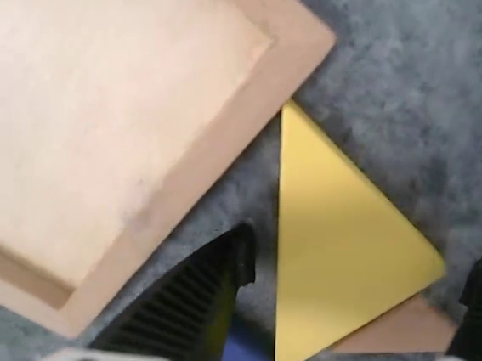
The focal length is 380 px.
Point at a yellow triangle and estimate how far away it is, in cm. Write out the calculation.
Location: (340, 237)
Edge pixels: (277, 237), (427, 240)
Span in pixels = sqrt((427 - 277)**2 + (240 - 237)**2) = 150 px
Real span ~ 4.3 cm
Depth = focal length * real span / span in pixels = 380 * 4.3 / 150 = 10.9 cm
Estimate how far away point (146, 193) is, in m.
0.105
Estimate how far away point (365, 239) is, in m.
0.108
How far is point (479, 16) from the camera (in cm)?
9.0
